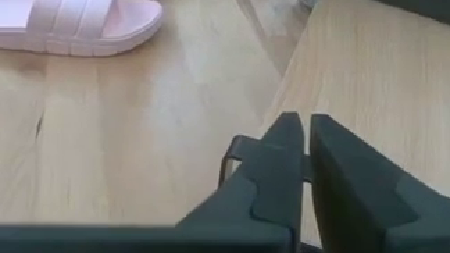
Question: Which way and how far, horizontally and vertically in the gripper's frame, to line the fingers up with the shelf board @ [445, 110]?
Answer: 8.6 centimetres to the right, then 5.2 centimetres down

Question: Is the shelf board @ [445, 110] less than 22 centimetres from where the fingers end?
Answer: Yes

